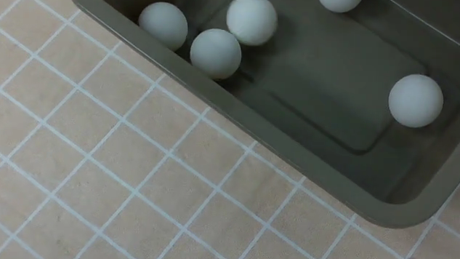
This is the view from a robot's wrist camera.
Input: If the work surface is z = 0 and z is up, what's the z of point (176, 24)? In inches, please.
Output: 1.2
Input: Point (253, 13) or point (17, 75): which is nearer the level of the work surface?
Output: point (17, 75)
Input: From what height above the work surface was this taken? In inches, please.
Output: 18.6
